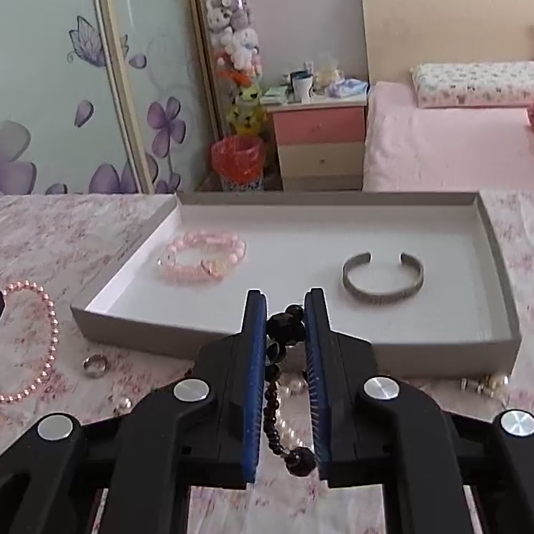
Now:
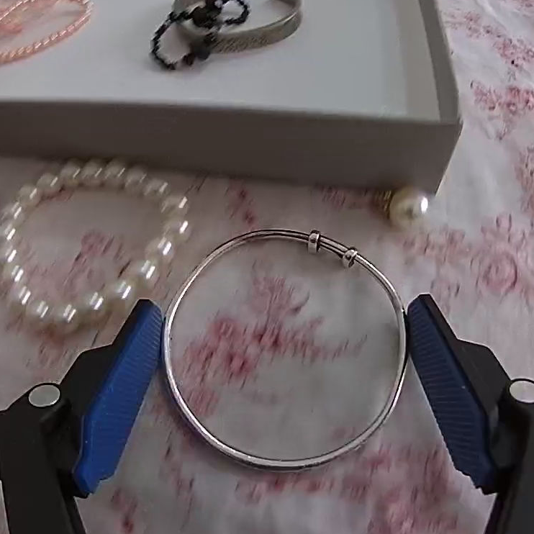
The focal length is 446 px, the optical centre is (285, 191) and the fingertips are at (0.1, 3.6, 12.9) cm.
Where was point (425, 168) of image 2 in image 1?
[505, 361]
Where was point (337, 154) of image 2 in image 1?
[461, 361]
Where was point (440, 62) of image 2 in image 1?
[508, 304]
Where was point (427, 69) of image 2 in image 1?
[502, 307]
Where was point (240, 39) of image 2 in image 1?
[392, 296]
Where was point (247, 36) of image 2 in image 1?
[396, 294]
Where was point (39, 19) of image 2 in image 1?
[234, 271]
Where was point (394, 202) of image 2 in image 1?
[490, 381]
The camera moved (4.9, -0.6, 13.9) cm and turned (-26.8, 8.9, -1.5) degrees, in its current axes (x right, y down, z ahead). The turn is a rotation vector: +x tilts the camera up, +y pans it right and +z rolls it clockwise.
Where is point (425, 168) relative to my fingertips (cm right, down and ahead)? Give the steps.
Match in image 1: (505, 361)
Lens distortion: too large to triangulate
Depth ~ 13.6 cm
Right of the camera = (x - centre x) * depth / focal length = (425 - 285) * 13.6 / 446 = 4.3 cm
Down from the camera = (y - centre y) * depth / focal length = (168 - 191) * 13.6 / 446 = -0.7 cm
Offset = (right, down, depth) - fingertips = (4.3, -0.7, 13.6) - (0.1, 3.6, 12.9) = (4.2, -4.3, 0.7) cm
Between the fingers? no
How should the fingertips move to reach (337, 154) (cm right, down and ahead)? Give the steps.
Match in image 1: (461, 361)
Lens distortion: too large to triangulate
Depth ~ 13.6 cm
Right of the camera = (x - centre x) * depth / focal length = (337 - 285) * 13.6 / 446 = 1.6 cm
Down from the camera = (y - centre y) * depth / focal length = (154 - 191) * 13.6 / 446 = -1.1 cm
Offset = (right, down, depth) - fingertips = (1.6, -1.1, 13.6) - (0.1, 3.6, 12.9) = (1.5, -4.7, 0.7) cm
Between the fingers? no
